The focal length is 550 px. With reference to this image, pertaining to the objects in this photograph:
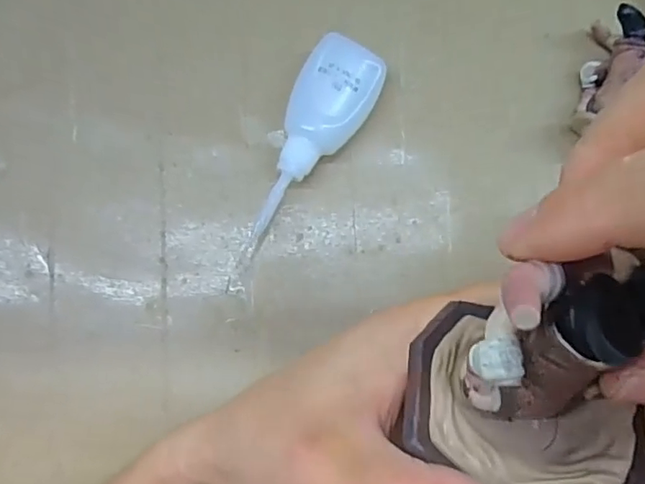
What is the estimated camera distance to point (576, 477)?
12.2 cm

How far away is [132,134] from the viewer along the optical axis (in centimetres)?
26.2

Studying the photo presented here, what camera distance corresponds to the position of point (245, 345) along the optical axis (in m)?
0.248

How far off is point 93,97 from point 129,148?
30 millimetres

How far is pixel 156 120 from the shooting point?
0.262 metres

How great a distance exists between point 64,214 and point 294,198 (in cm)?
10.6

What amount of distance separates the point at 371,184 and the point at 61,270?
14.6 cm

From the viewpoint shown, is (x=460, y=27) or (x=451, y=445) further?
(x=460, y=27)

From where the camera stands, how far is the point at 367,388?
0.487 feet

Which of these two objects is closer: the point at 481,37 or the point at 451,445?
the point at 451,445

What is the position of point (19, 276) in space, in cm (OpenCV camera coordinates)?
(-13.6, 1.6, 25.5)

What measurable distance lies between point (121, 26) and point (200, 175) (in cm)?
7.9

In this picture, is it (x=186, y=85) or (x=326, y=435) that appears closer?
(x=326, y=435)

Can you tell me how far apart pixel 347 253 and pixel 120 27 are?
0.150 m

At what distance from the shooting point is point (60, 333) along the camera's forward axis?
0.249 meters

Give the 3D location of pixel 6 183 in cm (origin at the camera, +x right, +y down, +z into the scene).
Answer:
(-14.7, -2.7, 26.4)

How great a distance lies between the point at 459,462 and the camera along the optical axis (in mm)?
126

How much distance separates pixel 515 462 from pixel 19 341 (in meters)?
0.218

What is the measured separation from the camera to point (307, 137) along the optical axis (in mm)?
242

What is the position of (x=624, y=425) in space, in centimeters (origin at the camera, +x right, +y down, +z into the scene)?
(7.4, 4.5, 13.1)

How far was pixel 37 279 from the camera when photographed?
25.5cm
